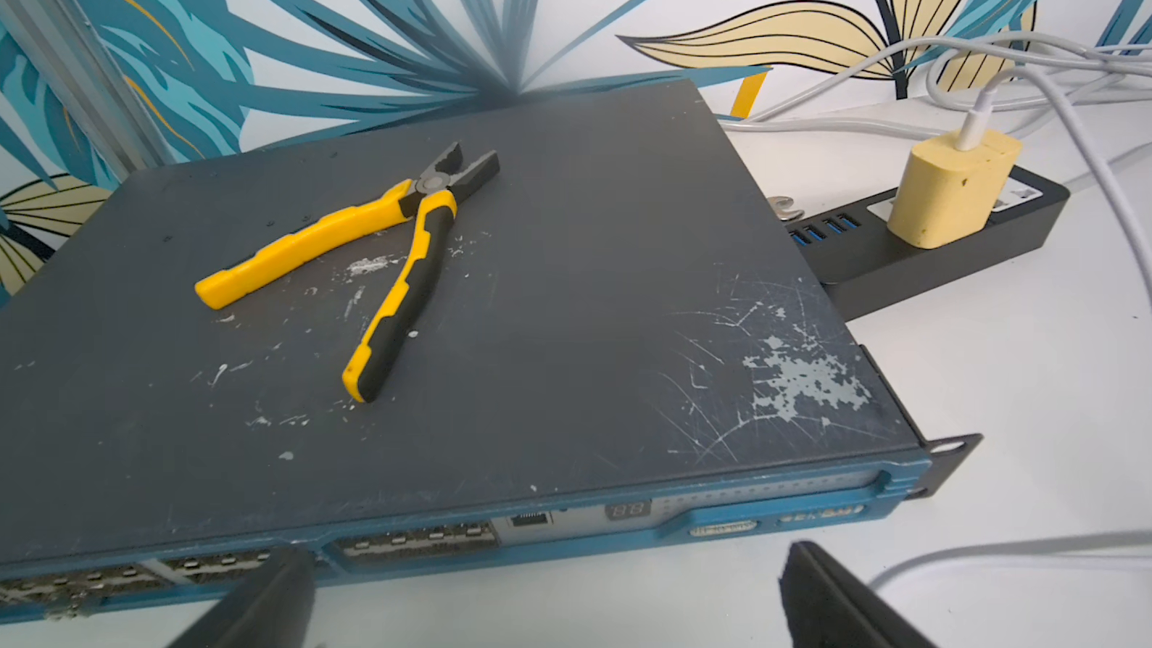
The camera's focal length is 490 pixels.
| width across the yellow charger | 5cm |
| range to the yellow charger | 23cm |
